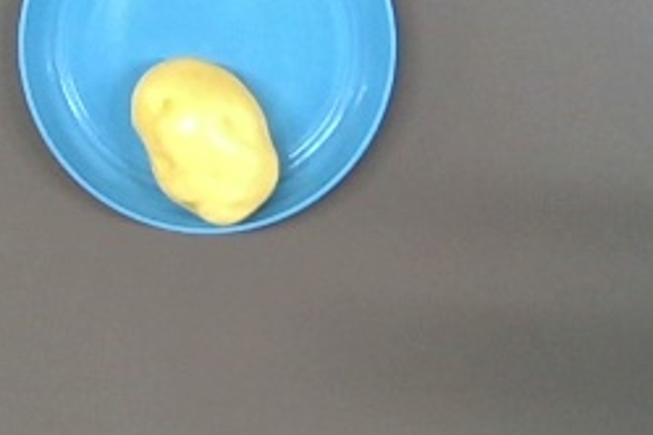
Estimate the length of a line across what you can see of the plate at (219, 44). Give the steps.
True size ≈ 20.0 cm
Edges: (19, 44), (394, 44)
Size in the image = 394 - 19 = 375 px
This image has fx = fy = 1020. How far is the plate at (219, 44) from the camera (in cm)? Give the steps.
Distance = focal length · true size / size in the image = 1020 · 20.0 / 375 = 54.4 cm
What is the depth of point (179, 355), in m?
0.589
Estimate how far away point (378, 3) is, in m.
0.536
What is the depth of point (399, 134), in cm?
56.4
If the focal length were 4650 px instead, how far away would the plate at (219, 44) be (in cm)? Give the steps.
Distance = focal length · true size / size in the image = 4650 · 20.0 / 375 = 248.0 cm
